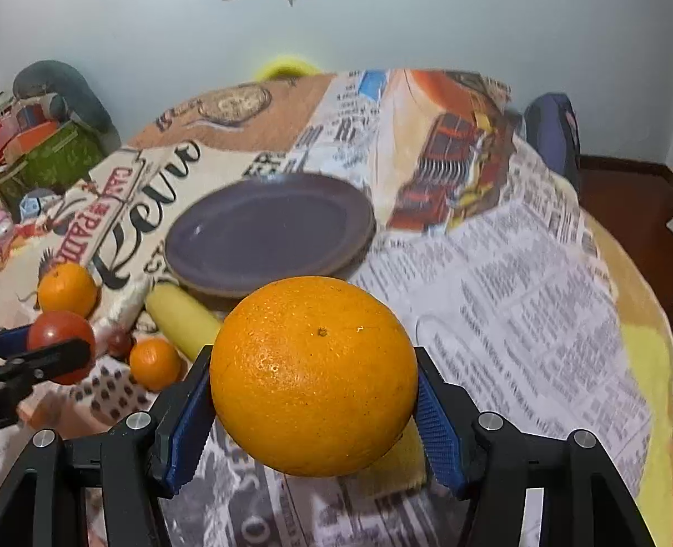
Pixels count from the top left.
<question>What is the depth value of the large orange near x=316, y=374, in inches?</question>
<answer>It's roughly 3.2 inches from the lens.</answer>
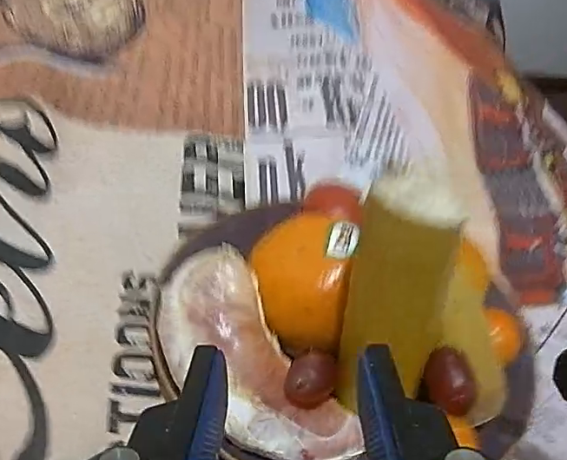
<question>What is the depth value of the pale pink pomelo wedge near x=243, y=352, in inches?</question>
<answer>It's roughly 8.2 inches from the lens.</answer>
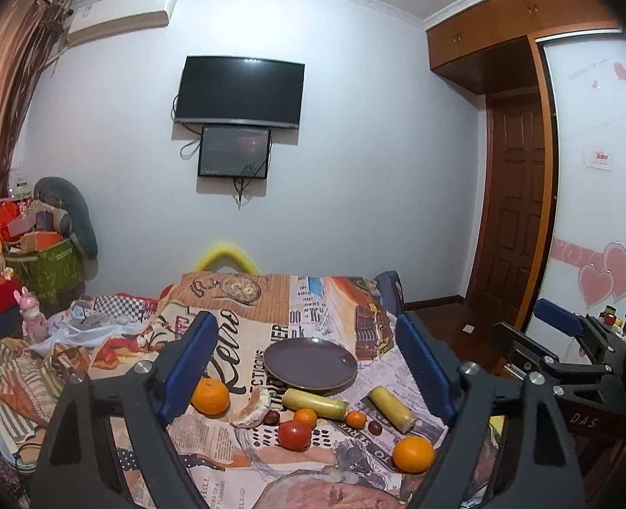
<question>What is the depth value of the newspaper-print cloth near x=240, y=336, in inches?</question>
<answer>It's roughly 22.9 inches from the lens.</answer>
